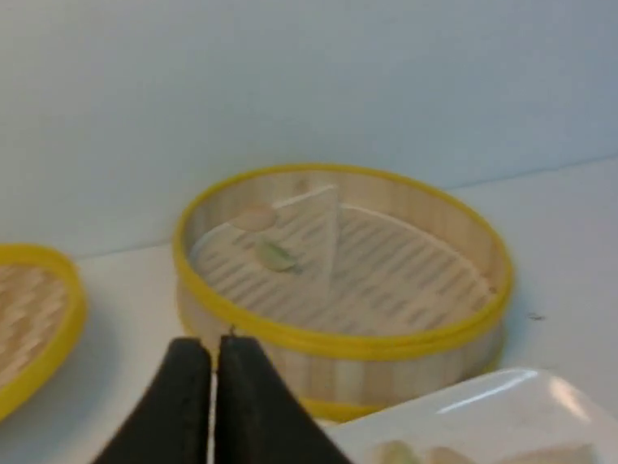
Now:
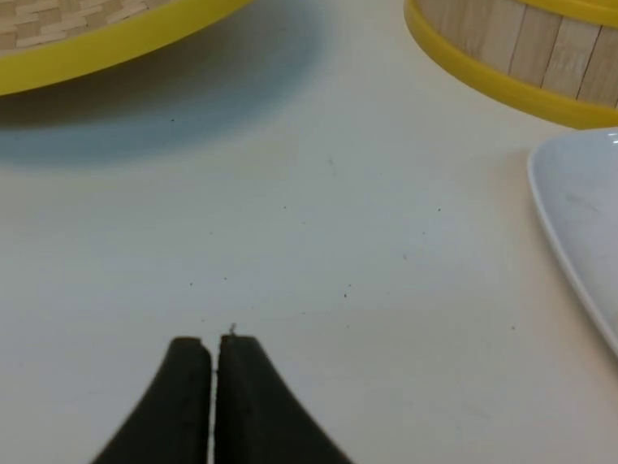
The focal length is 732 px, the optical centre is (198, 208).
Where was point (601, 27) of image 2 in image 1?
[308, 355]
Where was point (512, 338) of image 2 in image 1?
out of view
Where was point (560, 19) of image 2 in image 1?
[281, 348]
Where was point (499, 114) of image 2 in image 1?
hidden
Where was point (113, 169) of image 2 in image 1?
out of view
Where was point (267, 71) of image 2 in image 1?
[76, 393]
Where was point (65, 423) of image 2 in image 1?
out of view
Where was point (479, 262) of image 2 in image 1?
out of view
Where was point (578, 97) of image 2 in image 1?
[305, 397]
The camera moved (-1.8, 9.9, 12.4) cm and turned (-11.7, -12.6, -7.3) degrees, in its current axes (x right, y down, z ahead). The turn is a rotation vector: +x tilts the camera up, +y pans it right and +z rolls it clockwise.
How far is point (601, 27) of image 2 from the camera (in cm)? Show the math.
In image 1: (308, 355)
Lens distortion: small
Corrected for the turn = (308, 355) rotated by (11.7, 12.6, 7.3) degrees = (466, 231)
Parallax in y = 231 - 27 = 204 px
Pixels from centre = 231 - 208 = 23 px
Depth = (focal length * move down - pixels from centre * move ahead) / parallax = (732 * 9.9 - 23 * 12.4) / 204 = (7246.8 - 285.2) / 204 = 6961.6 / 204 = 34.1 cm
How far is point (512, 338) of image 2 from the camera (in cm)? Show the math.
In image 1: out of view, so can't triangulate
Depth by eye ≈ 28.5 cm
